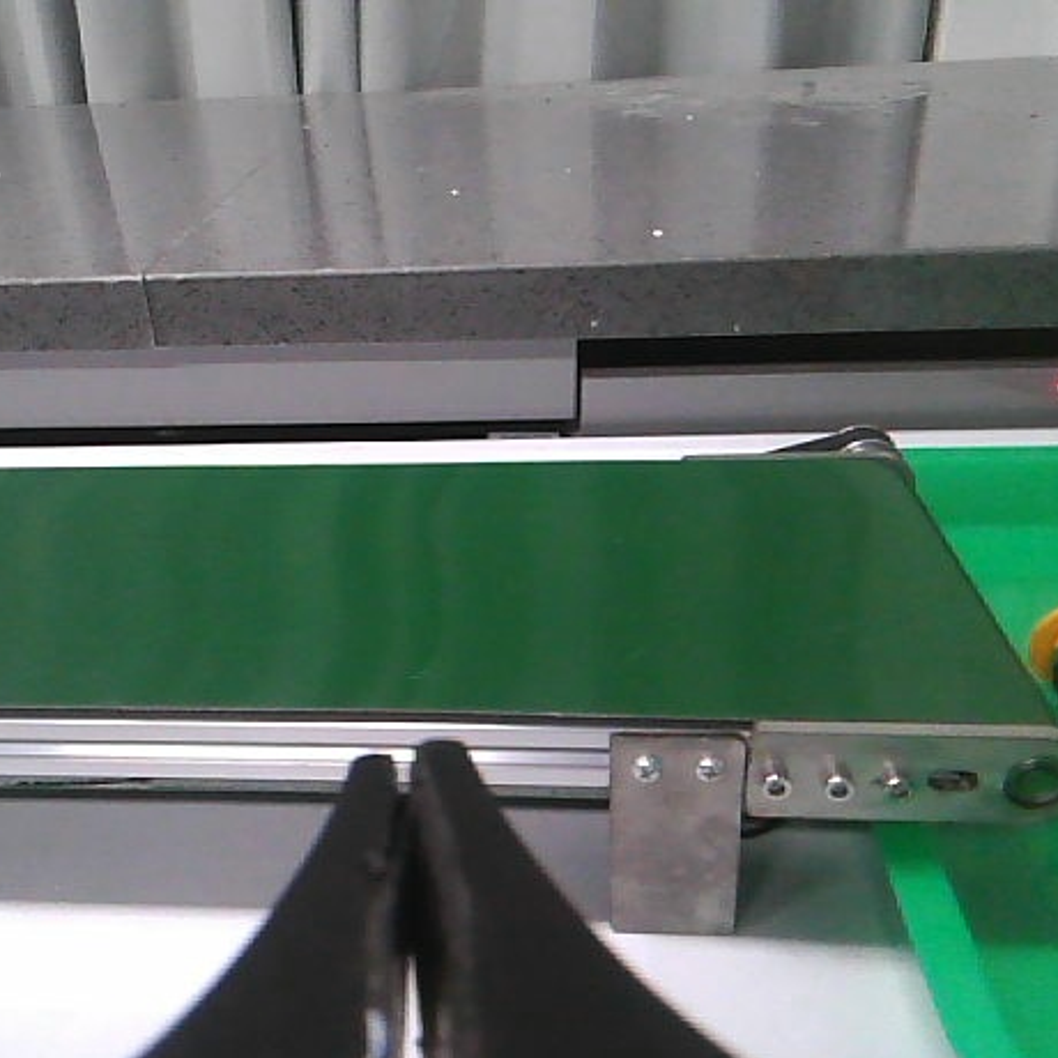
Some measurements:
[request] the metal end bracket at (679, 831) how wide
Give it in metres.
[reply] The metal end bracket at (679, 831) has a width of 0.033 metres.
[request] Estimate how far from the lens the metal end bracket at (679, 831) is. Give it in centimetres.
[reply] The z-distance from the camera to the metal end bracket at (679, 831) is 29.5 centimetres.
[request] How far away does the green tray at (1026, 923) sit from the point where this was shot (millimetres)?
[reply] The camera sees the green tray at (1026, 923) at a depth of 304 millimetres.
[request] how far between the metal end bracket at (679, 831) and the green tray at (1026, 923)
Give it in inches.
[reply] A string stretched from the metal end bracket at (679, 831) to the green tray at (1026, 923) would measure 3.9 inches.
